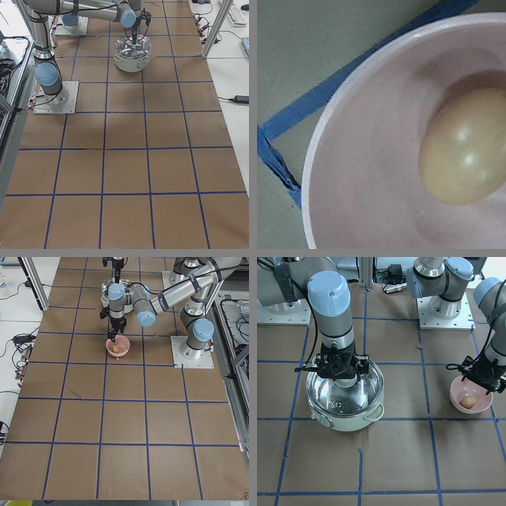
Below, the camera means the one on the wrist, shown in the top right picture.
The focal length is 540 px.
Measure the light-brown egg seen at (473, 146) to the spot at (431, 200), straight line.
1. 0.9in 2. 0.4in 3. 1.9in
3
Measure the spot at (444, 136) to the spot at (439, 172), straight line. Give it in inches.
0.6in.
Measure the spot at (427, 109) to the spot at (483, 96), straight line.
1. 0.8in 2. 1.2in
2
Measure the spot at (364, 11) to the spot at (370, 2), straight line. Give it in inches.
0.2in.
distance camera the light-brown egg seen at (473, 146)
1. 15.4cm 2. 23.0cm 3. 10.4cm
2
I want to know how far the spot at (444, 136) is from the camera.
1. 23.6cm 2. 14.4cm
1
